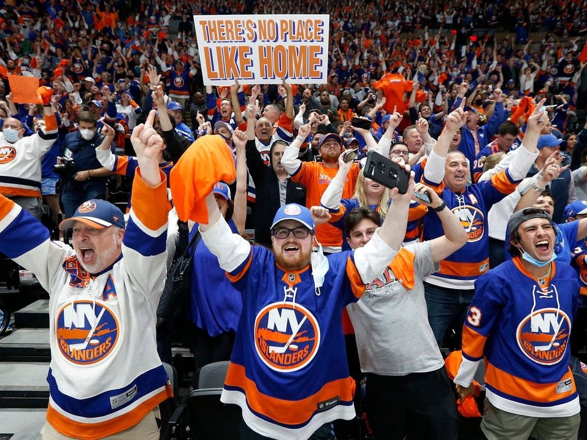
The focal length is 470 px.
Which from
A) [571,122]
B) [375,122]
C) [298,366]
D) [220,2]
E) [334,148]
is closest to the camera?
[298,366]

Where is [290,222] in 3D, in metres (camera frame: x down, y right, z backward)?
(0.01, -0.01, -2.31)

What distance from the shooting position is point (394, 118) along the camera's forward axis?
460 centimetres

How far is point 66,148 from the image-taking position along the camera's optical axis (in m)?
6.17

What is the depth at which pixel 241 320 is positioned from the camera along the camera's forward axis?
239 cm

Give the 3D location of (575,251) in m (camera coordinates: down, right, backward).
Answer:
(0.27, 2.38, -3.93)

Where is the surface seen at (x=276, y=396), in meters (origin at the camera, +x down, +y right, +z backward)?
(0.82, -0.08, -2.18)

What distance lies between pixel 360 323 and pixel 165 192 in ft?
4.34

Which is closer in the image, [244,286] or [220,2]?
[244,286]

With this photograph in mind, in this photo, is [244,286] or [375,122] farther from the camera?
[375,122]

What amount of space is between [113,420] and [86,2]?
16833 millimetres

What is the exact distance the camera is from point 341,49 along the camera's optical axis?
1590 cm

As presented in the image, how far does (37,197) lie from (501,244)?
529 cm

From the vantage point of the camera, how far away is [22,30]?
13759mm

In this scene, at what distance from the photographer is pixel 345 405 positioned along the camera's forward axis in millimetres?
2335

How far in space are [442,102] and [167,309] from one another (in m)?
10.7

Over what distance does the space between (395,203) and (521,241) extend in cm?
99

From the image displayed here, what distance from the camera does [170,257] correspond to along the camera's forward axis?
3.49 m

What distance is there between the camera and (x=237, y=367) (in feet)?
7.88

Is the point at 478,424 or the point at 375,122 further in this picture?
the point at 375,122

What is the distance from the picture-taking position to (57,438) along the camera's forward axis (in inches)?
92.9

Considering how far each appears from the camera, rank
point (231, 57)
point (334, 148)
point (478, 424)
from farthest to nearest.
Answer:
point (231, 57) → point (334, 148) → point (478, 424)

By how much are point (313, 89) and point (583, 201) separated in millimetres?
8703
